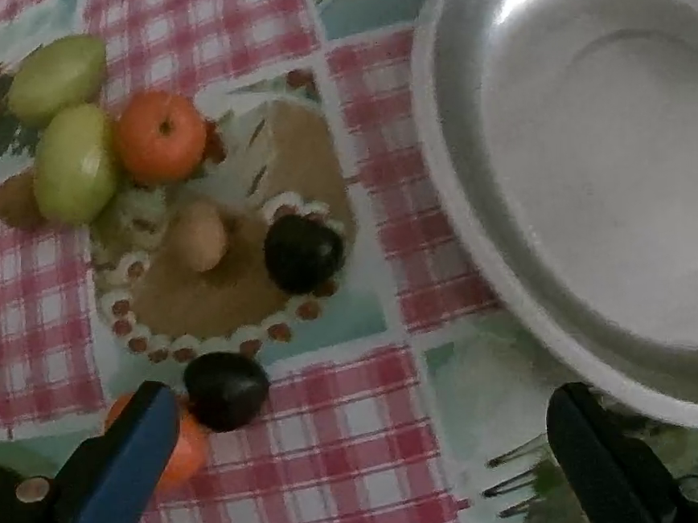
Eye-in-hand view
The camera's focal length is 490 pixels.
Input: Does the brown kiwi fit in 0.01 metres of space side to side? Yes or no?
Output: No
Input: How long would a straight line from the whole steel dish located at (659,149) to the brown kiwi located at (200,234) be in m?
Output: 0.185 metres
